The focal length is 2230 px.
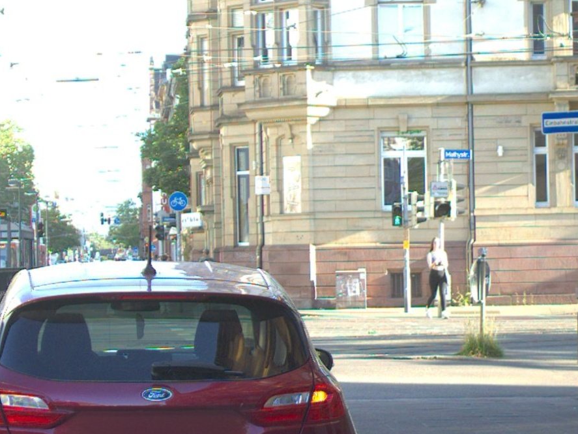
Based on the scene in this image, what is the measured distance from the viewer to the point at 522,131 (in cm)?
5871

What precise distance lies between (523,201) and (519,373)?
31.6 metres

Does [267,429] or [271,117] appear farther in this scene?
[271,117]

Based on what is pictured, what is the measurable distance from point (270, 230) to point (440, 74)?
8.89 m

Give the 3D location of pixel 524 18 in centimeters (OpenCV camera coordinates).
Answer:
(615, -516, 5872)

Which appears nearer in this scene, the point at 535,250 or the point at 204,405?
the point at 204,405

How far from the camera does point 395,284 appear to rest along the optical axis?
2320 inches

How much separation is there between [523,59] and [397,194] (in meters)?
4.82

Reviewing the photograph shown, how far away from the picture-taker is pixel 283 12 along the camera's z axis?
2358 inches

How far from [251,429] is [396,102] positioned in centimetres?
5103

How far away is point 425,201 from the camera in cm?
5912

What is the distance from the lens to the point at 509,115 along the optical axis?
2315 inches

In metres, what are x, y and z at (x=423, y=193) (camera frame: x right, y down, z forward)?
(3.55, -0.61, 59.26)

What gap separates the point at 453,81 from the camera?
59.0 meters

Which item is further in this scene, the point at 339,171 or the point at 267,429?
the point at 339,171

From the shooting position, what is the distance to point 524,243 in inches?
2308

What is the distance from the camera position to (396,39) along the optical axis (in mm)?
59124

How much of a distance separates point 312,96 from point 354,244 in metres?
4.03

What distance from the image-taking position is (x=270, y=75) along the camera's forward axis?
59943 millimetres

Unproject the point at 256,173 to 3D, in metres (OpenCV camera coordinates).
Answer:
(-0.97, -1.26, 66.13)

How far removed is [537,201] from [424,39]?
17.2 ft
